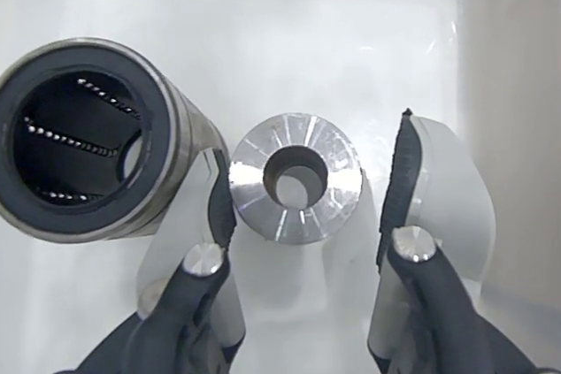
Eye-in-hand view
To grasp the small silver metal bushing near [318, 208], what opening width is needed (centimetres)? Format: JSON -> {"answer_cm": 3.8}
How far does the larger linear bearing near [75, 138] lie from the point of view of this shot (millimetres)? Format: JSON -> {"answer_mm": 125}
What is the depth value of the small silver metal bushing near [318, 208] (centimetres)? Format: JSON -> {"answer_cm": 12.0}
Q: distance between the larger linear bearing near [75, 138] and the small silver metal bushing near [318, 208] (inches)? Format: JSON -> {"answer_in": 3.0}
